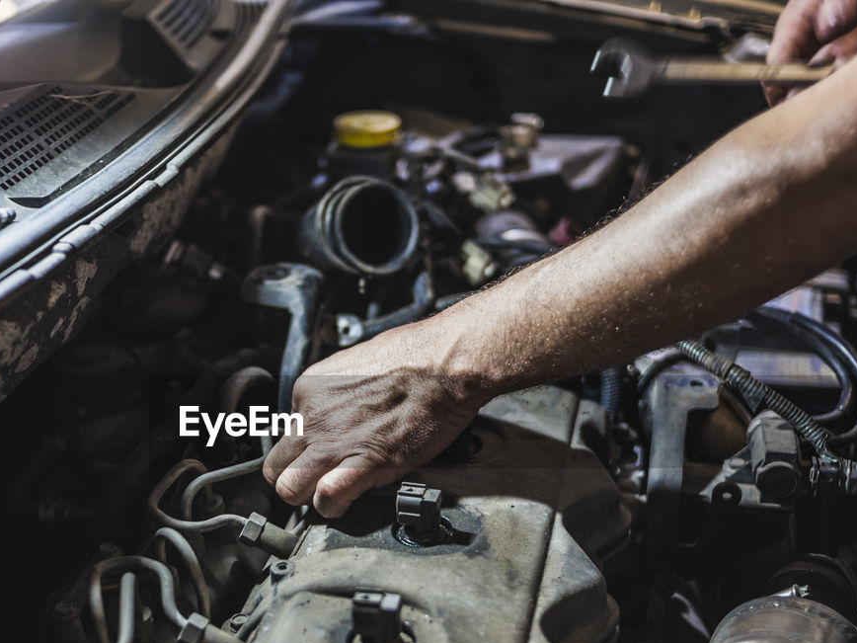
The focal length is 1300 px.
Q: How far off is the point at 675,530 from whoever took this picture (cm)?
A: 79.7 cm.
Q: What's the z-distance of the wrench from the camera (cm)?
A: 80.9 cm.
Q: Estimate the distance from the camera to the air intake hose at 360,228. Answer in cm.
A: 98.0 cm.
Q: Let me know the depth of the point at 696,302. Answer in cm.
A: 67.0 cm.
